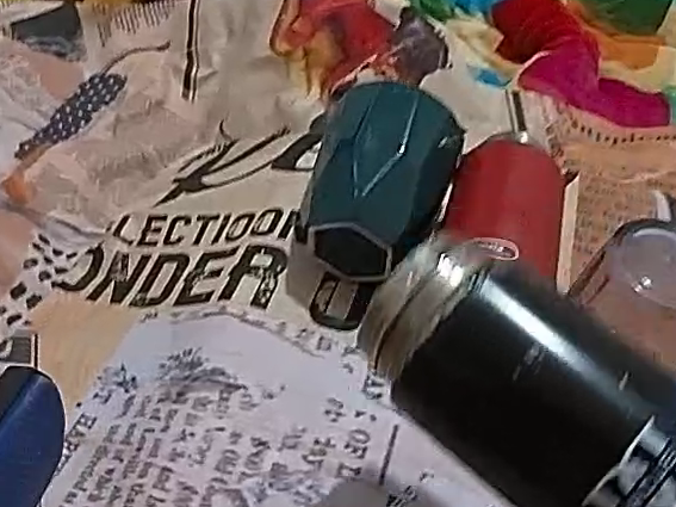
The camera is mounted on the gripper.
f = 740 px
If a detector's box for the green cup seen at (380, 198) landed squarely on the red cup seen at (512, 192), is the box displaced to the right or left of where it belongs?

Right.

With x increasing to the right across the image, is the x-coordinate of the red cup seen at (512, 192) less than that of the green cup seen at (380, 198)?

No.

